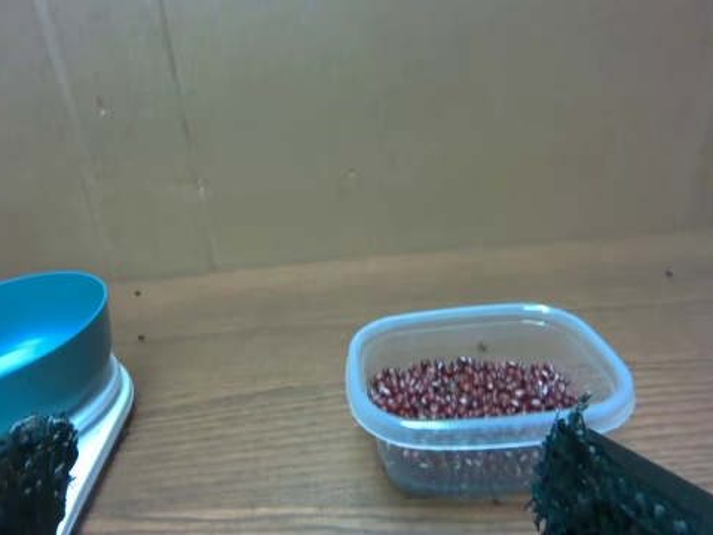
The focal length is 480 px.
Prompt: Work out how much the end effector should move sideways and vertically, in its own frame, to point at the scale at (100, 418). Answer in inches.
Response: Left: 6.3 inches, then down: 7.2 inches.

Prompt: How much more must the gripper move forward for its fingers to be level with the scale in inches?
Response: 8.2 inches.

